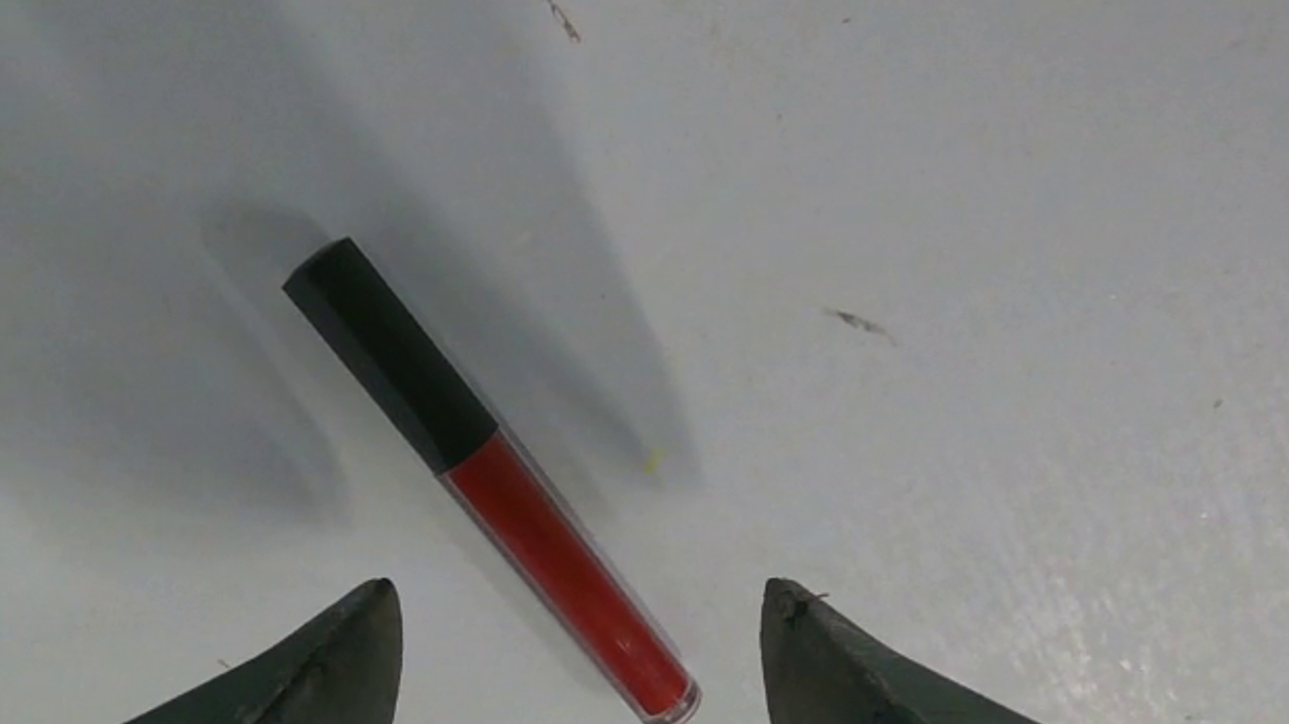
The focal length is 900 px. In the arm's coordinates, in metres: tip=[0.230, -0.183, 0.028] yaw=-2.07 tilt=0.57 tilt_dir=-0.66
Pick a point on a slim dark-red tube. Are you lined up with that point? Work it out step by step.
Slim dark-red tube: at (495, 485)
Spot straight below the gripper: (573, 573)
Gap right in the image: about -0.013 m
Gap up in the image: about 0.017 m
Image right, in the arm's axes = (cos(yaw), sin(yaw)) = (cos(-2.07), sin(-2.07)) = (-0.479, -0.878)
Image up, in the arm's axes = (-sin(yaw), cos(yaw)) = (0.878, -0.479)
Move = gap right * image right + gap up * image up = -0.013 * (-0.479, -0.878) + 0.017 * (0.878, -0.479) = (0.021, 0.003) m
New position = tip + move = (0.230, -0.183) + (0.021, 0.003) = (0.251, -0.180) m
Length of the move = sqrt(0.021^2 + 0.003^2) = 0.021 m
Lined up (within 0.02 m)? 0.021 >= 0.02, so no
